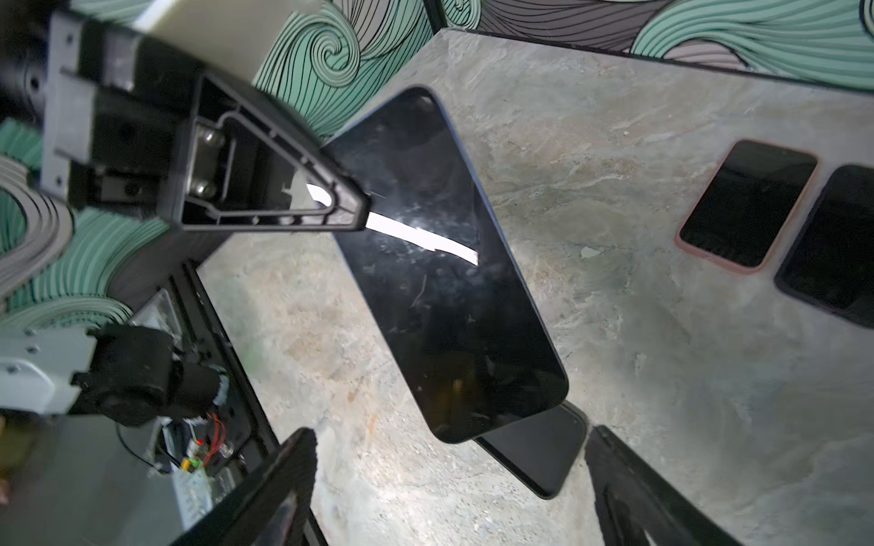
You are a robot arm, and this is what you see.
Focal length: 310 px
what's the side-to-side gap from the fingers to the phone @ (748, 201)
31.0 centimetres to the right
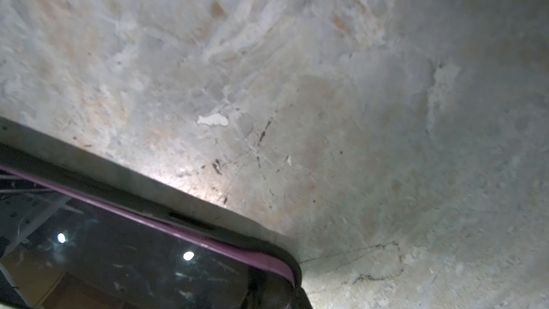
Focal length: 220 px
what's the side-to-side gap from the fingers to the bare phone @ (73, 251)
8.7 centimetres to the left
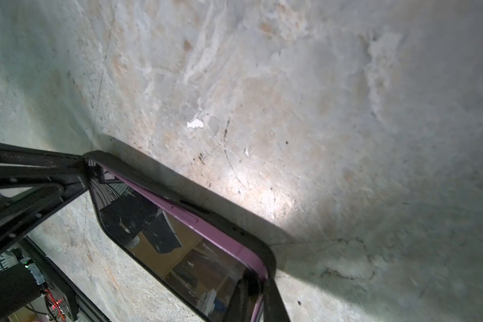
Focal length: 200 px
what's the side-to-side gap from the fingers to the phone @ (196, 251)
3.3 centimetres to the left
